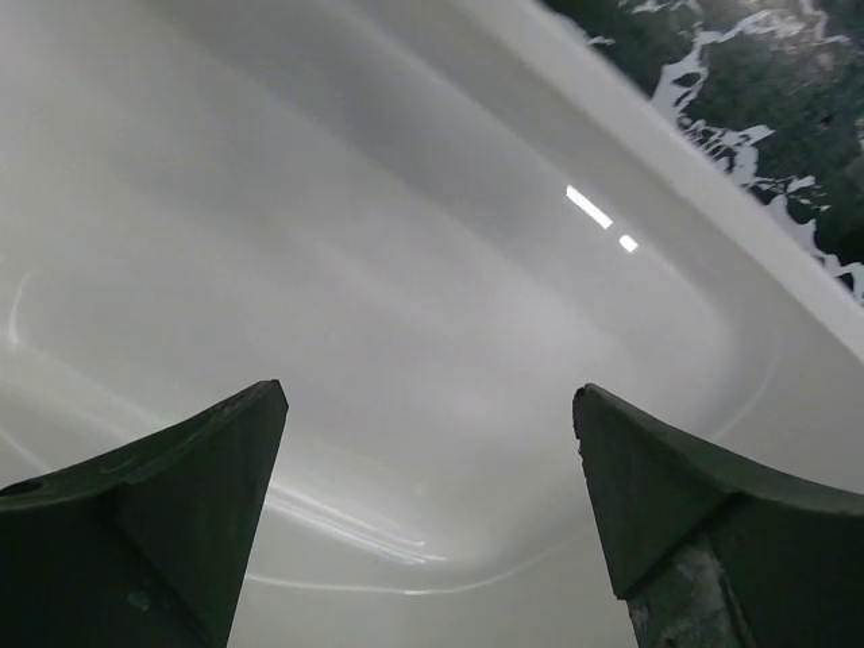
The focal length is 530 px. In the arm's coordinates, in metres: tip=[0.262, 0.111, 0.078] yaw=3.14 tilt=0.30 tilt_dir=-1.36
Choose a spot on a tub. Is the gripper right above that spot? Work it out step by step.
Tub: pixel (412, 212)
Spot straight below the gripper: (440, 285)
Offset right in the picture ≈ -0.011 m
Offset up in the picture ≈ 0.030 m
Picture right, in the arm's axes = (cos(yaw), sin(yaw)) = (cos(3.14), sin(3.14)) = (-1.000, 0.002)
Picture up, in the arm's axes = (-sin(yaw), cos(yaw)) = (-0.002, -1.000)
Move = offset right × picture right + offset up × picture up = -0.011 × (-1.000, 0.002) + 0.030 × (-0.002, -1.000) = (0.011, -0.030) m
New position = tip + move = (0.262, 0.111) + (0.011, -0.030) = (0.273, 0.081) m
Distance to move = √(0.011² + (-0.030)²) = 0.032 m
Lined up (within 0.02 m)? 0.032 ≥ 0.02, so no
